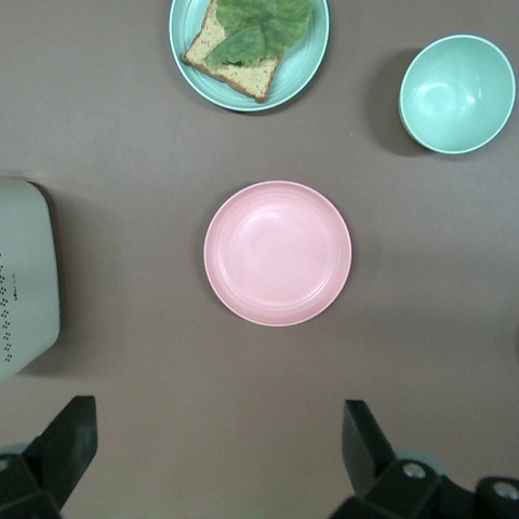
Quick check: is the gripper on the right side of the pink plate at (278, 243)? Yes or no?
no

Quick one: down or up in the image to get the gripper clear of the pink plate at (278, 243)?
down

